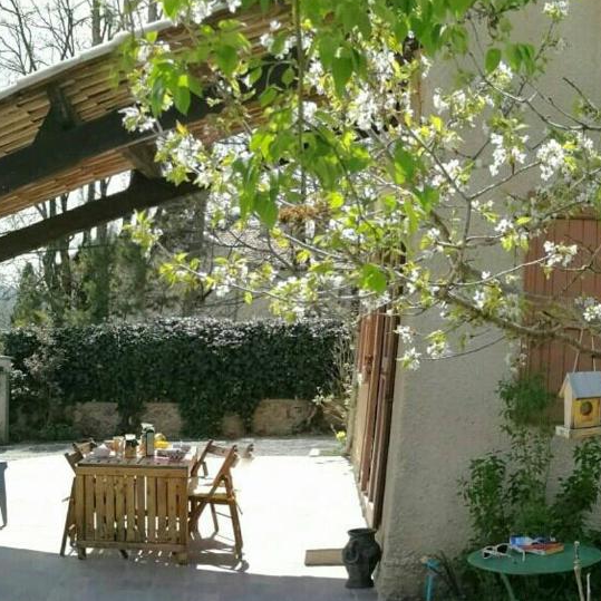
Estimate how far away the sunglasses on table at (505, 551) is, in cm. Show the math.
Endpoints: (480, 551), (524, 551)
True size ≈ 19.4 cm
Apparent size = 524 - 480 = 44 px
Focal length ≈ 1120 px
Distance = focal length · true size / apparent size = 1120 · 19.4 / 44 = 493.8 cm
